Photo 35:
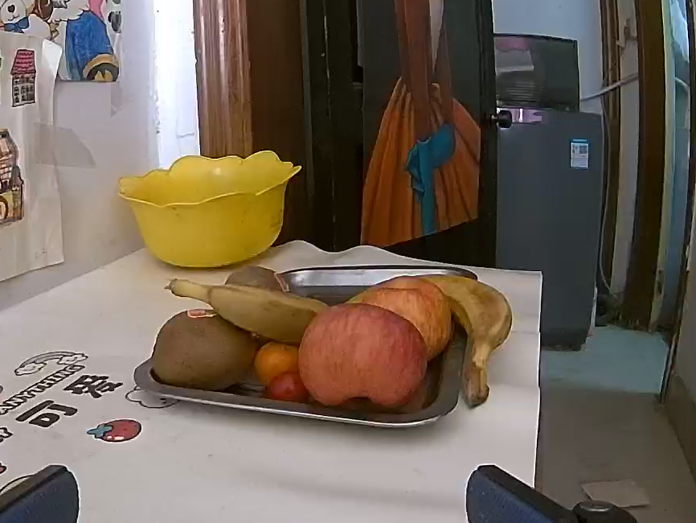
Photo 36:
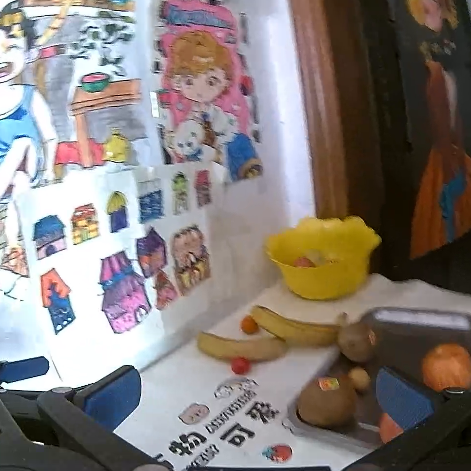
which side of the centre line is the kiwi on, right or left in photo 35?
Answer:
left
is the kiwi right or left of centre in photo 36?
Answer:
right
